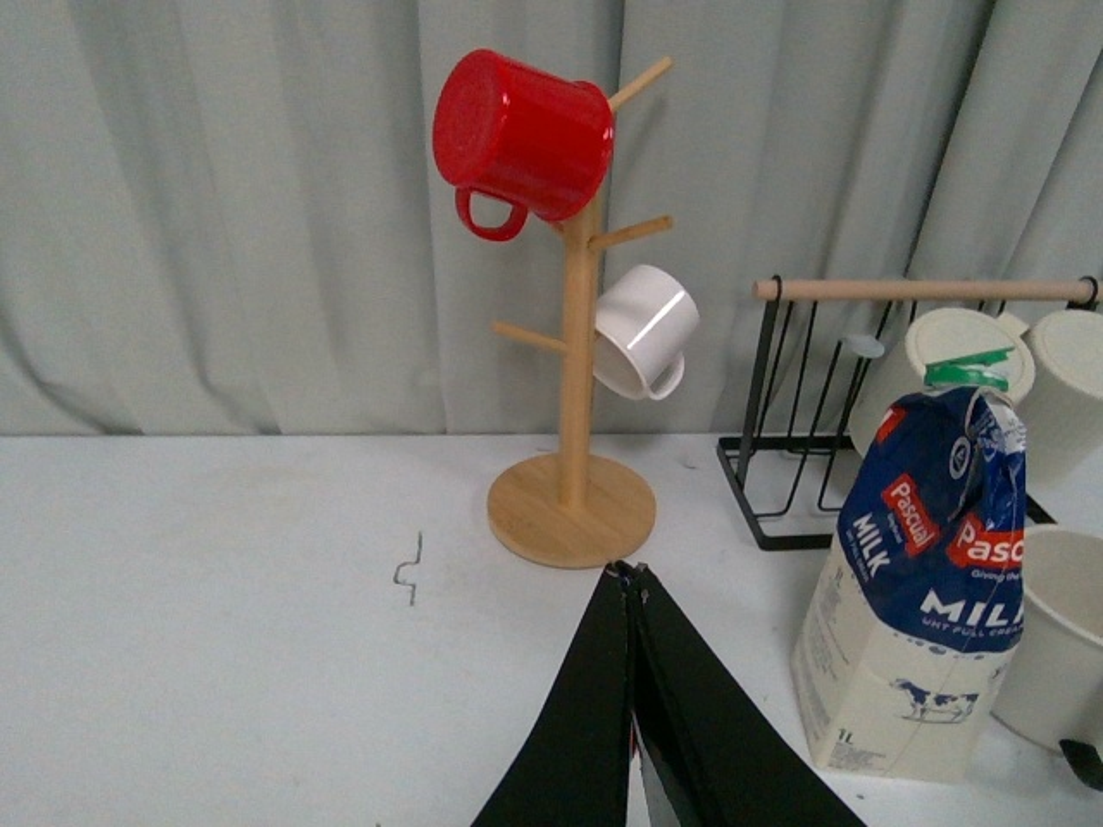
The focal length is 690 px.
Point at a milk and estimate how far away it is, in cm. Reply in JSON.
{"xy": [914, 593], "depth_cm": 27.4}
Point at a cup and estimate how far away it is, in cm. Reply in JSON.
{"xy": [1060, 638], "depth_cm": 32.8}
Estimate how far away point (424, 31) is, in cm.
40.4
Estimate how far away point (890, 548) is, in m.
0.300
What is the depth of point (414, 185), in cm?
46.7
